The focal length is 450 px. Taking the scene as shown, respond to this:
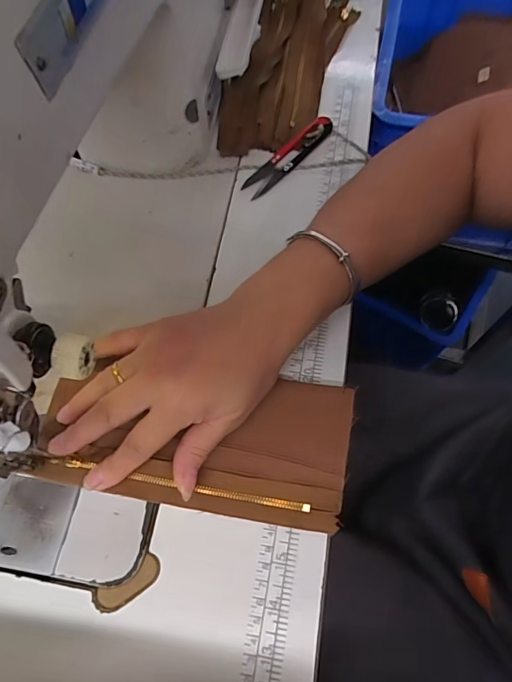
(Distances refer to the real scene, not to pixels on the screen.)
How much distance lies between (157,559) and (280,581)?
0.079 metres

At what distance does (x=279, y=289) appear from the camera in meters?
0.294

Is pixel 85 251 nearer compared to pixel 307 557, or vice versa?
pixel 307 557

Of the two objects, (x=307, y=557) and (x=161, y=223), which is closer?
(x=307, y=557)

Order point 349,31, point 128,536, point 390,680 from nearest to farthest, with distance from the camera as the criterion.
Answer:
point 128,536, point 390,680, point 349,31

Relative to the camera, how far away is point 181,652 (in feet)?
0.825

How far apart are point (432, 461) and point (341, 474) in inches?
6.92

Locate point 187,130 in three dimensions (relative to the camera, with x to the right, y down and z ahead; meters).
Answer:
(-0.056, -0.171, 0.384)

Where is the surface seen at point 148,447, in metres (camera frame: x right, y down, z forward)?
(-0.067, 0.066, 0.275)

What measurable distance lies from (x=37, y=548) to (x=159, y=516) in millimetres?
79

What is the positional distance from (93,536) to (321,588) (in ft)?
0.482

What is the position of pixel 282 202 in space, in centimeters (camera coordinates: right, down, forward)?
(2.2, -11.8, 40.1)

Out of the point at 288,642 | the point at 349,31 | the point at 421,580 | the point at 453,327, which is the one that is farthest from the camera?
the point at 453,327

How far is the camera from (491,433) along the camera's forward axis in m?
0.421

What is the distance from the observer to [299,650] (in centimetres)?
25.1

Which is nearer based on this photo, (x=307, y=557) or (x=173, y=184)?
(x=307, y=557)

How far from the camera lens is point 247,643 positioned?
0.830 feet

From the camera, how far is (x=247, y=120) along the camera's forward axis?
0.426 meters

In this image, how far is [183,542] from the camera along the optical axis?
0.279 meters

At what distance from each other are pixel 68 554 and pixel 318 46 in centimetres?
49.1

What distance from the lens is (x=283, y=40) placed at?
0.465 m

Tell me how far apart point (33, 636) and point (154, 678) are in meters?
0.078

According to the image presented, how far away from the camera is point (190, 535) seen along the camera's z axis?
281mm
